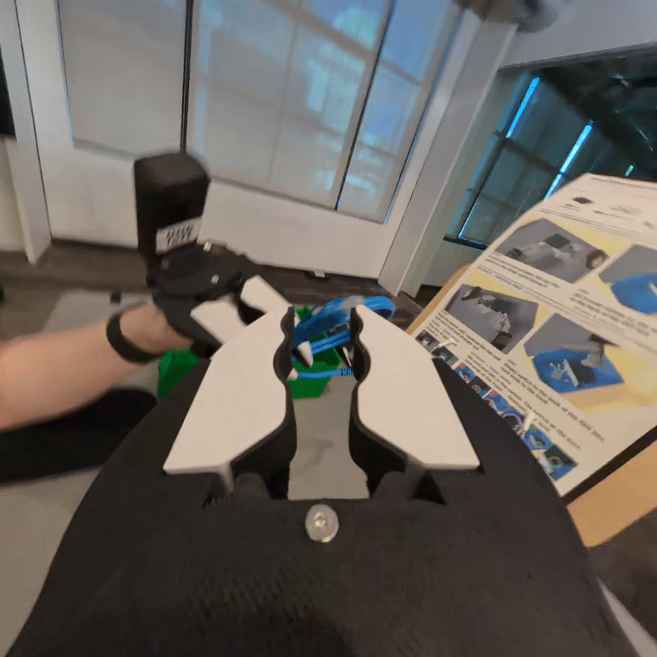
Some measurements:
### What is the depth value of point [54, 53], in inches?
68.9 inches

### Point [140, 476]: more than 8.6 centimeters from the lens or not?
no

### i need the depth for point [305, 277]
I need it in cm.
321.6 centimeters

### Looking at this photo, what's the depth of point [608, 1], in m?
2.018 meters

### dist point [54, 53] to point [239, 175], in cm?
128.5 centimeters

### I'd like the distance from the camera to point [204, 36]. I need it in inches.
80.1 inches

